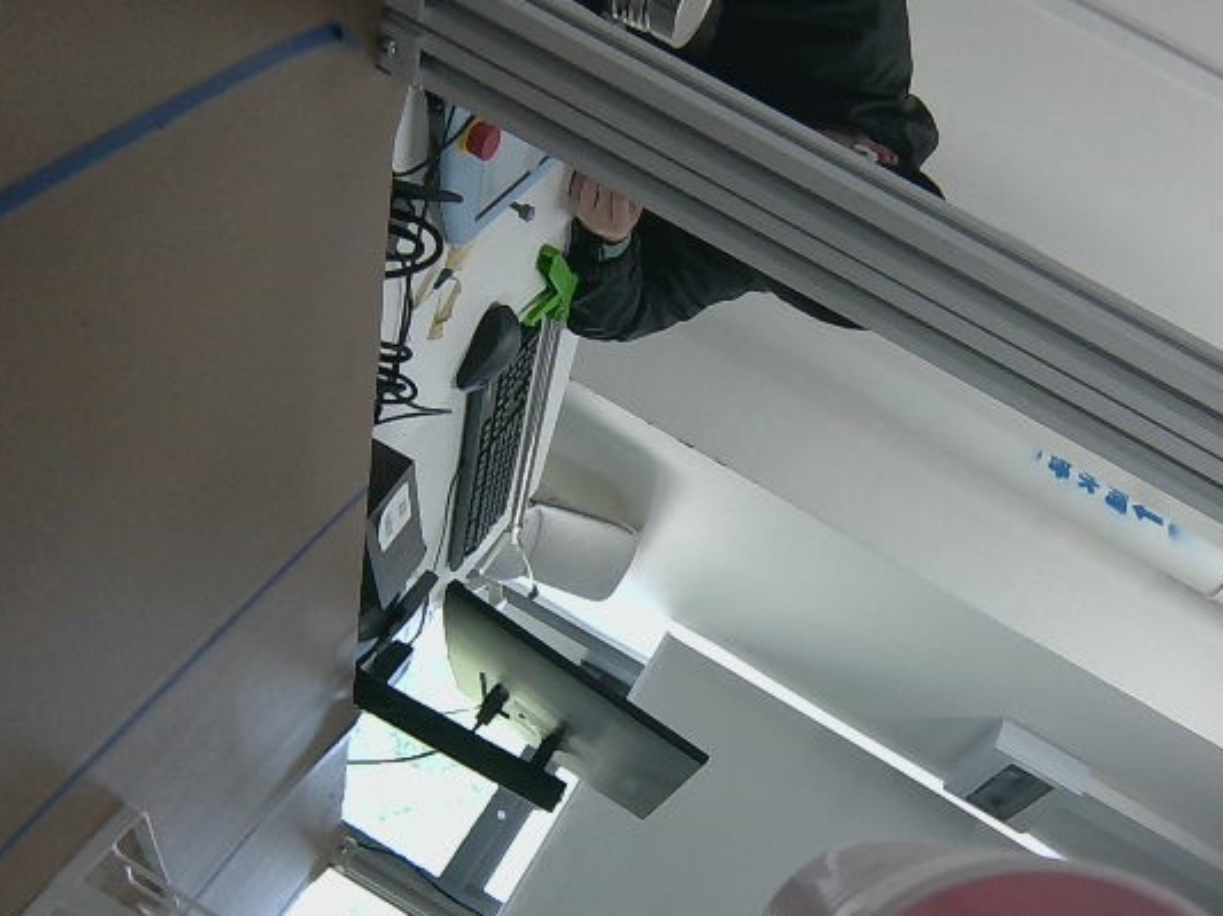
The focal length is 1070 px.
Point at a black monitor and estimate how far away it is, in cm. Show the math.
Location: (567, 708)
Edges: (445, 633), (678, 785)
Size in the image = sqrt((678 - 445)^2 + (785 - 633)^2) = 278 px
Actual size: about 30.9 cm
Depth = focal length * actual size / size in the image = 1070 * 30.9 / 278 = 118.9 cm
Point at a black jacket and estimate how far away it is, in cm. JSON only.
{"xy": [811, 42], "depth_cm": 117.7}
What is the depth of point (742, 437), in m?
2.492
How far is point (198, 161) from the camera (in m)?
0.441
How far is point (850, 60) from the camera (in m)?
1.182
